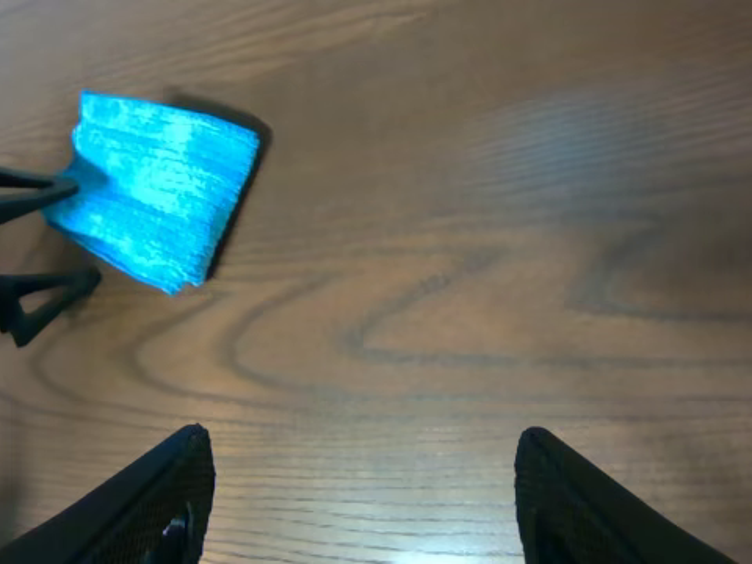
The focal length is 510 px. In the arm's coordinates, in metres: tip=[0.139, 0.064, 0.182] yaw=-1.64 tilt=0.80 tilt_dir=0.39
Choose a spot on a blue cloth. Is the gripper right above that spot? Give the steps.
Blue cloth: pixel (160, 169)
Spot straight below the gripper: (517, 437)
Offset right in the picture: about -0.228 m
Offset up in the picture: about 0.182 m
Picture right, in the arm's axes = (cos(yaw), sin(yaw)) = (cos(-1.64), sin(-1.64)) = (-0.069, -0.998)
Picture up, in the arm's axes = (-sin(yaw), cos(yaw)) = (0.998, -0.069)
Move = offset right * picture right + offset up * picture up = -0.228 * (-0.069, -0.998) + 0.182 * (0.998, -0.069) = (0.197, 0.215) m
Target = tip + move = (0.139, 0.064) + (0.197, 0.215) = (0.336, 0.279) m
Length of the move = sqrt(0.197^2 + 0.215^2) = 0.292 m
Lined up (within 0.02 m)? 0.292 >= 0.02, so no
